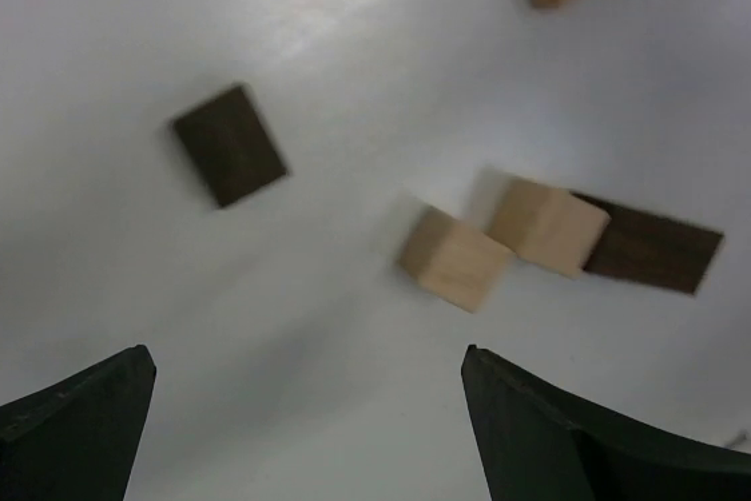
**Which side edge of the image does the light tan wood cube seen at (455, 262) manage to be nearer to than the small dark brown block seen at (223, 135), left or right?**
right

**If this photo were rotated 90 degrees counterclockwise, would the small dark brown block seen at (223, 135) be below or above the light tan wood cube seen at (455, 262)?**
below

